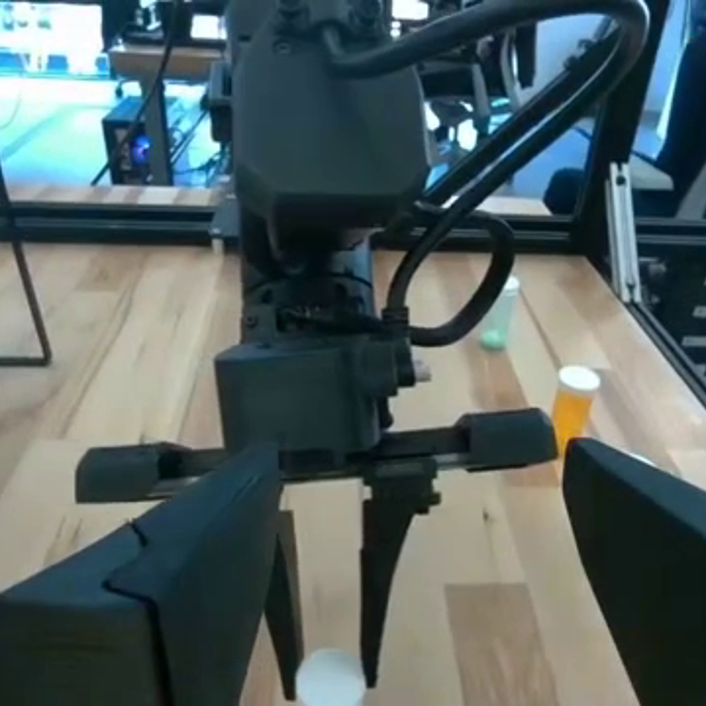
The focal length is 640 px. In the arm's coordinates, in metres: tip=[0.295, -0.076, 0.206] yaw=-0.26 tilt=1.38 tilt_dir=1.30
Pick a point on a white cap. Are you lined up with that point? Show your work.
White cap: pixel (328, 677)
Spot straight below the gripper: below the image
Gap right in the image ≈ -0.013 m
Gap up in the image ≈ 0.059 m
Image right, in the arm's axes = (cos(yaw), sin(yaw)) = (cos(-0.26), sin(-0.26)) = (0.966, -0.257)
Image up, in the arm's axes = (-sin(yaw), cos(yaw)) = (0.257, 0.966)
Move = gap right × image right + gap up × image up = -0.013 × (0.966, -0.257) + 0.059 × (0.257, 0.966) = (0.003, 0.060) m
New position = tip + move = (0.295, -0.076) + (0.003, 0.060) = (0.298, -0.016) m
Length of the move = √(0.003² + 0.060²) = 0.060 m
Lined up (within 0.02 m)? 0.060 ≥ 0.02, so no
